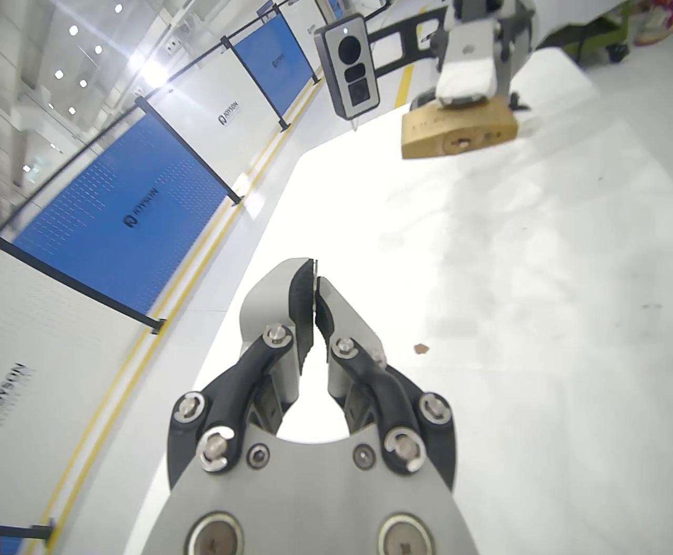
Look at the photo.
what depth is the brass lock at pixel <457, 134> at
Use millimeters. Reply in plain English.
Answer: Looking through the camera, the brass lock at pixel <457, 134> is about 100 millimetres away.
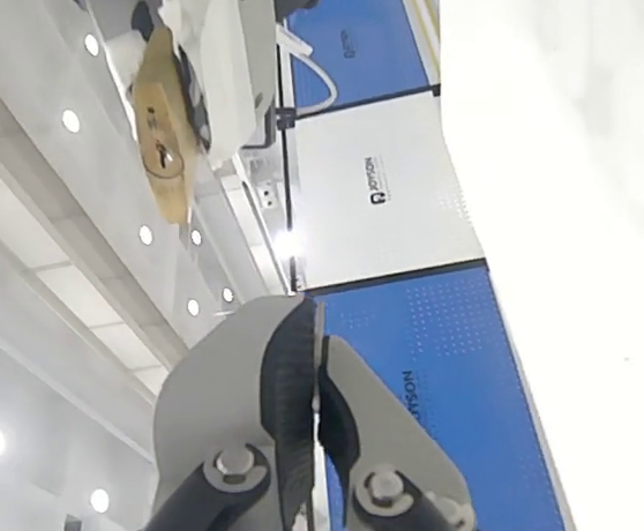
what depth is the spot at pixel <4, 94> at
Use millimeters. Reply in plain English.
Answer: Looking through the camera, the spot at pixel <4, 94> is about 4437 millimetres away.
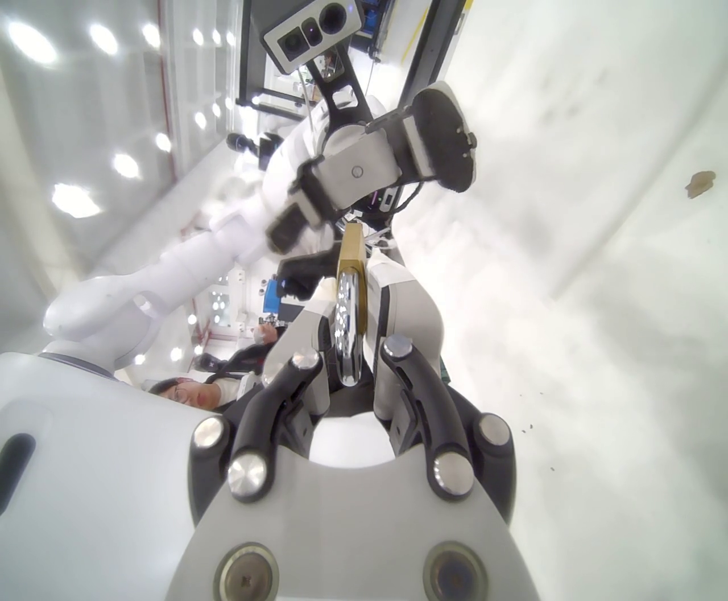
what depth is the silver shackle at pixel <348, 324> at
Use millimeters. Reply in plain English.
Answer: Looking through the camera, the silver shackle at pixel <348, 324> is about 102 millimetres away.
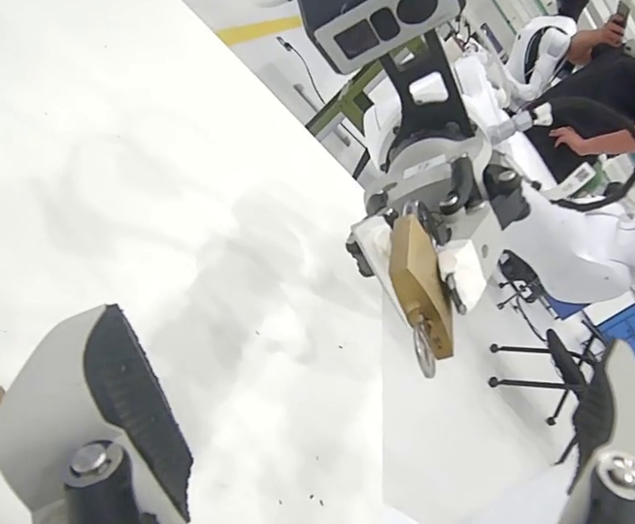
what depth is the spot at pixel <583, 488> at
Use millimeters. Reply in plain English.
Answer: Looking through the camera, the spot at pixel <583, 488> is about 74 millimetres away.
